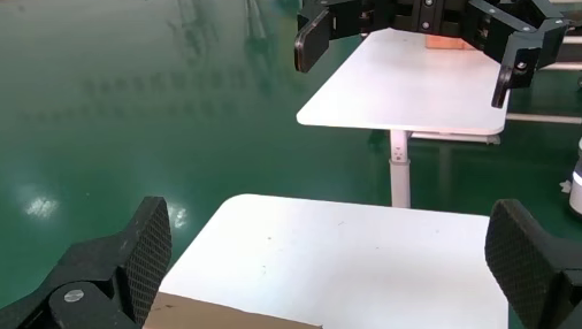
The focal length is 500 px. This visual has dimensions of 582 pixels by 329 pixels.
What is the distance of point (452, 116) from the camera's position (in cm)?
131.6

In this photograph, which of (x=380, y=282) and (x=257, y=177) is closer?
(x=380, y=282)

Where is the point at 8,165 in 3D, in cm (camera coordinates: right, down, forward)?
(-147.1, 0.5, 263.3)

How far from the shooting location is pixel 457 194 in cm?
199.2

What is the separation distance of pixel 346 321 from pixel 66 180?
2.11 m

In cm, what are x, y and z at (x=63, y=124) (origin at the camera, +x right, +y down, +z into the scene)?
(-133.4, -23.1, 297.9)

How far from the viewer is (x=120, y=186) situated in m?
2.41

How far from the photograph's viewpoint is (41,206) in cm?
230.3

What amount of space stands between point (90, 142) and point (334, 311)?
2347 millimetres

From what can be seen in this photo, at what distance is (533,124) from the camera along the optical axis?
2.42 m

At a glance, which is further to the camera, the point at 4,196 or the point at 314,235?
the point at 4,196

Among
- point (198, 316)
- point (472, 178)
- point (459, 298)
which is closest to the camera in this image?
point (198, 316)

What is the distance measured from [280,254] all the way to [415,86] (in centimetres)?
81.3

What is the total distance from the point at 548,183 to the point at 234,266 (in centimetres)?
162.5

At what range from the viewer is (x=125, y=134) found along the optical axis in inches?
111.86

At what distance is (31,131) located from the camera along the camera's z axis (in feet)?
9.61

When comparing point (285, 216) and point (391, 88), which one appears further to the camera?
point (391, 88)

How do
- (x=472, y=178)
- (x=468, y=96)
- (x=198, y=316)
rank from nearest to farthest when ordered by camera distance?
(x=198, y=316) < (x=468, y=96) < (x=472, y=178)

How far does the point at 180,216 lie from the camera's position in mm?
2169

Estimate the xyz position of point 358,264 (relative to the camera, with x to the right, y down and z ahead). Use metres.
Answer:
(0.117, 0.173, 0.861)

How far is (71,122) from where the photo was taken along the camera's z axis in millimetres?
2991

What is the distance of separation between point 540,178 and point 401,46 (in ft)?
2.76

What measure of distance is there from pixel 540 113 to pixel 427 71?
3.821 ft
